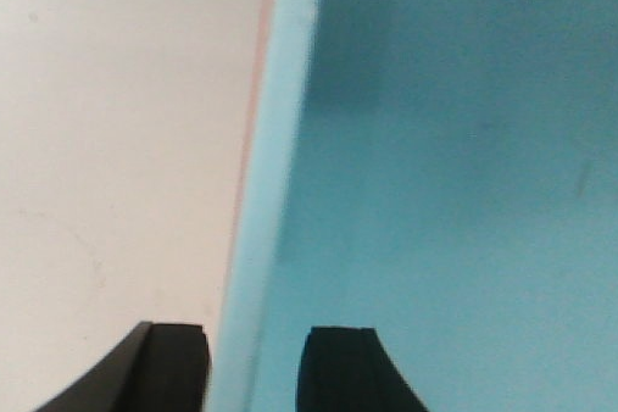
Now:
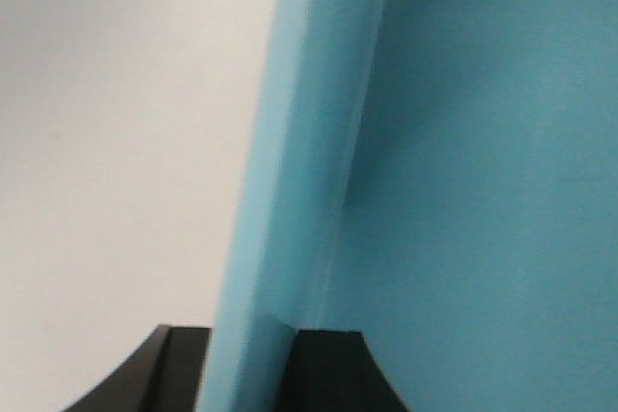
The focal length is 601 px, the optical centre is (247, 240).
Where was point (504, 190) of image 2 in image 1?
[491, 277]
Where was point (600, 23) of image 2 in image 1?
[576, 127]
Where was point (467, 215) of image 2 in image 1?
[458, 299]
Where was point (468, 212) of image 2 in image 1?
[459, 297]
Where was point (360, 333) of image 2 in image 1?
on the gripper
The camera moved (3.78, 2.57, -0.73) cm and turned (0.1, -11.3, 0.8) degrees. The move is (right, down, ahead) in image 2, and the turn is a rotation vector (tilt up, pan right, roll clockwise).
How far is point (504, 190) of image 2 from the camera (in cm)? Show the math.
Match in image 1: (491, 277)
Lens distortion: small
With the camera's turn undone = (491, 277) rotated by (-0.1, 11.3, -0.8) degrees = (644, 278)
Parallax in x = 644 - 504 = 140 px
Pixels from centre = 644 - 247 = 397 px
Depth = (focal length * move right - pixels from centre * move ahead) / parallax = (601 * 3.78 - 397 * (-0.73)) / 140 = (2271.78 - (-289.81)) / 140 = 2561.59 / 140 = 18.3 cm
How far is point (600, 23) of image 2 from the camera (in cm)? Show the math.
Match in image 1: (576, 127)
Lens distortion: small
With the camera's turn undone = (576, 127) rotated by (-0.1, 11.3, -0.8) degrees = (749, 106)
Parallax in x = 749 - 600 = 149 px
Pixels from centre = 749 - 247 = 502 px
Depth = (focal length * move right - pixels from centre * move ahead) / parallax = (601 * 3.78 - 502 * (-0.73)) / 149 = (2271.78 - (-366.46)) / 149 = 2638.24 / 149 = 17.7 cm
